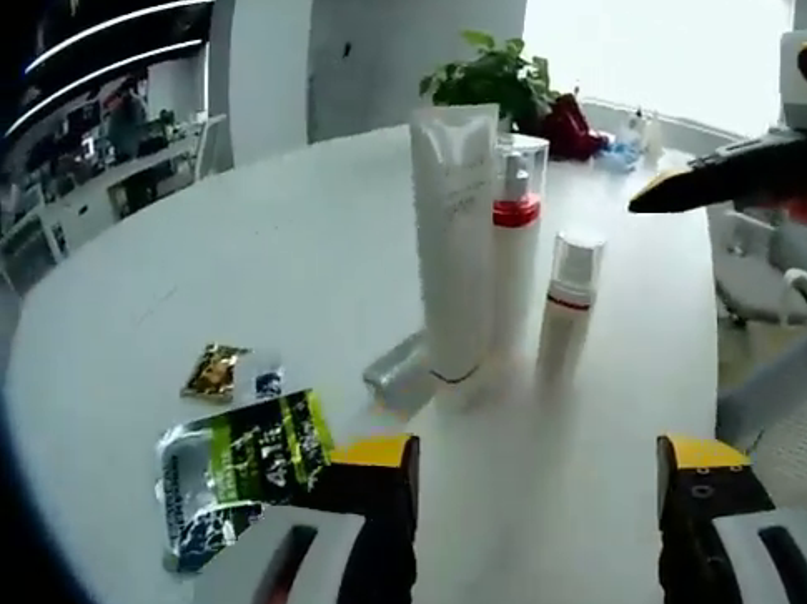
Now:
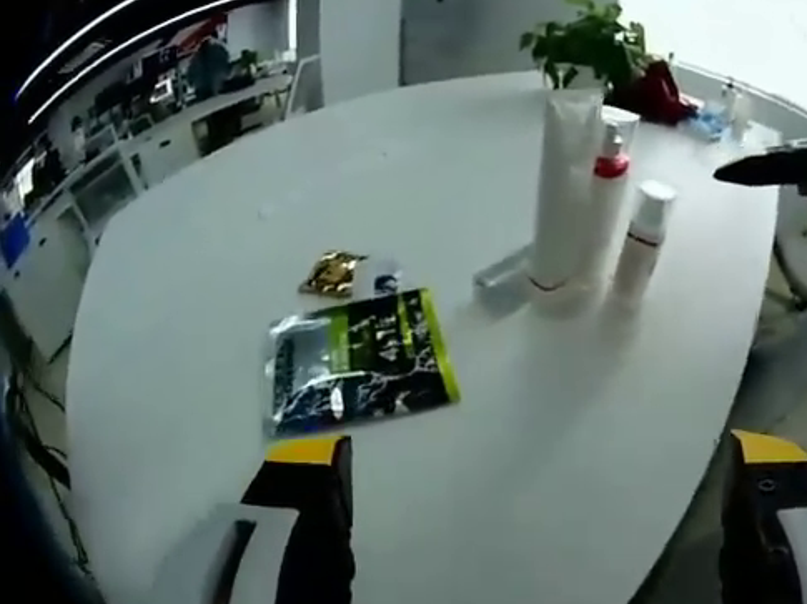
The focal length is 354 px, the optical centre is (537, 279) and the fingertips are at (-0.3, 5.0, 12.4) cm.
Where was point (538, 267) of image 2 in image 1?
[437, 354]
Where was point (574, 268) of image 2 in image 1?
[486, 350]
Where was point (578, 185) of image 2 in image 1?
[477, 241]
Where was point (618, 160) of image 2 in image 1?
[526, 202]
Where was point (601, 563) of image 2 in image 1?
out of view
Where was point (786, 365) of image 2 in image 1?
[764, 414]
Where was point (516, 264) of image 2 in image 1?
[410, 352]
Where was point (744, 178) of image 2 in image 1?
[666, 205]
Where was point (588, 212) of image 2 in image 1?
[495, 276]
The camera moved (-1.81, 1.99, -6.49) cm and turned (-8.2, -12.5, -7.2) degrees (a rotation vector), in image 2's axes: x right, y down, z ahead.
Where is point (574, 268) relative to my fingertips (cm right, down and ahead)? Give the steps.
Same point in image 1: (486, 350)
Lens distortion: small
Without the rotation = (486, 350) rotated by (8.2, 12.5, 7.2) degrees = (559, 296)
Disparity in y = 296 - 268 = 28 px
Pixels from centre = 296 - 279 = 17 px
Depth = (focal length × move down - pixels from centre × move ahead) / disparity = (354 × 1.99 - 17 × (-6.49)) / 28 = (704.46 - (-110.33)) / 28 = 814.79 / 28 = 29.1 cm
Right of the camera = (x - centre x) × depth / focal length = (574 - 537) × 29.1 / 354 = 3.0 cm
Down from the camera = (y - centre y) × depth / focal length = (268 - 279) × 29.1 / 354 = -0.9 cm
From the fingertips = (right, down, depth) - fingertips = (3.0, -0.9, 29.1) - (-0.3, 5.0, 12.4) = (3.3, -5.9, 16.7) cm
Is that point where the fingertips would close? no
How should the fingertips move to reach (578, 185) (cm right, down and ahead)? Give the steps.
Same point in image 1: (477, 241)
Lens distortion: too large to triangulate
Depth ≈ 23.6 cm
Right of the camera ≈ 2.8 cm
Down from the camera ≈ -6.5 cm
From the fingertips = (right, down, depth) - fingertips = (2.8, -6.5, 23.6) - (-0.3, 5.0, 12.4) = (3.1, -11.5, 11.2) cm
Is that point where the fingertips would close? no
